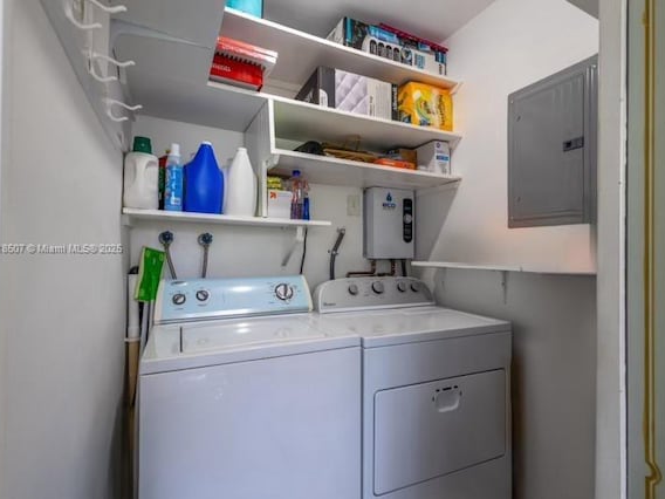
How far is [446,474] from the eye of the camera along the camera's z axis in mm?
1321

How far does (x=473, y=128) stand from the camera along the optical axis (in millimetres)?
1763

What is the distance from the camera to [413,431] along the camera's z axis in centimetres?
126

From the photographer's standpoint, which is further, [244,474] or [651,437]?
[244,474]

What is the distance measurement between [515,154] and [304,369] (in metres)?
1.30

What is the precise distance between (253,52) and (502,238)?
1391mm

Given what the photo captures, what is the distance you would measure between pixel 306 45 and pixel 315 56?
10 cm

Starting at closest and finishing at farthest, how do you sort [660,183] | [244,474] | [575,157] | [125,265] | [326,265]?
1. [660,183]
2. [244,474]
3. [575,157]
4. [125,265]
5. [326,265]

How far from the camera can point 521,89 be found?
4.90 feet

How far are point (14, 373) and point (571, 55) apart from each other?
1.90m

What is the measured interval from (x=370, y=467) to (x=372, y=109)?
5.20 ft

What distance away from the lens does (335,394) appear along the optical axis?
1.16 meters

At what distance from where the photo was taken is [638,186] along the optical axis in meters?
0.43

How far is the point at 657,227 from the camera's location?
0.41m

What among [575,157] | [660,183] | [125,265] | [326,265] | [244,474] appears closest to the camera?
[660,183]

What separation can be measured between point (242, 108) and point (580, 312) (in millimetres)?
1670

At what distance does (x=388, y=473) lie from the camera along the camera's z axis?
122 cm

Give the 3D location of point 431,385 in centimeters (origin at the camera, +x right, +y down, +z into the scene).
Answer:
(38, 53, 128)

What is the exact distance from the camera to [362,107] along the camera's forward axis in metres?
1.68

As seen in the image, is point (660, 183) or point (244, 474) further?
point (244, 474)

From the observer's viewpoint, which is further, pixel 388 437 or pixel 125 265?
pixel 125 265

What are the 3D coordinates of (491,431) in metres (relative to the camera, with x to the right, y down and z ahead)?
(0.68, 0.77, 1.40)

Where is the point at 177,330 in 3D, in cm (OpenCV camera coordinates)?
(-59, 31, 132)
